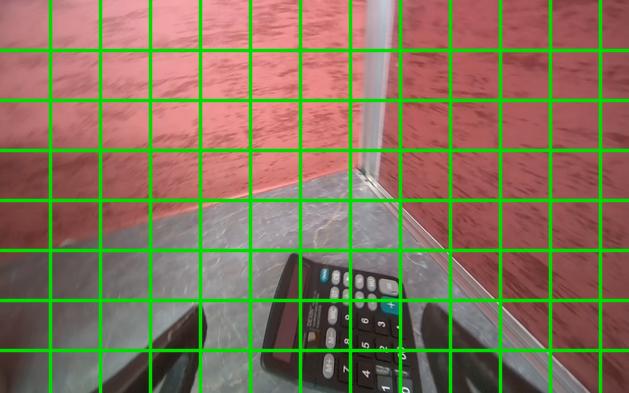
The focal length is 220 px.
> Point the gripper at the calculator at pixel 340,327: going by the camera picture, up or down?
To point straight at the calculator at pixel 340,327, the robot's hand shifts in its camera picture down.
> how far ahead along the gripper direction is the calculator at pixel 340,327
The approach depth from the fingertips to the calculator at pixel 340,327 is about 8.1 centimeters.
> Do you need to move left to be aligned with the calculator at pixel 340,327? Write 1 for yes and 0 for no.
0
